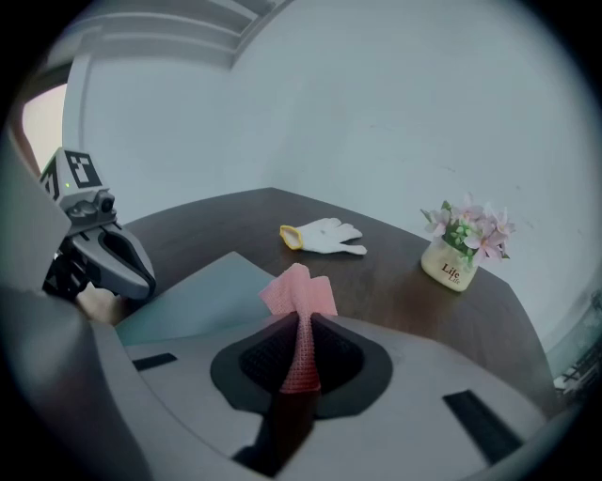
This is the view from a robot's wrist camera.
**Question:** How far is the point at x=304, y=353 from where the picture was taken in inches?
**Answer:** The camera is 3.5 inches from the point at x=304, y=353.

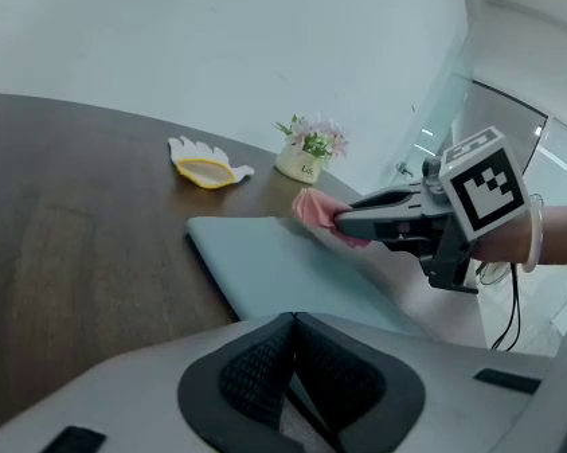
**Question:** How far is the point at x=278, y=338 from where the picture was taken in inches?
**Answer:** The camera is 3.7 inches from the point at x=278, y=338.

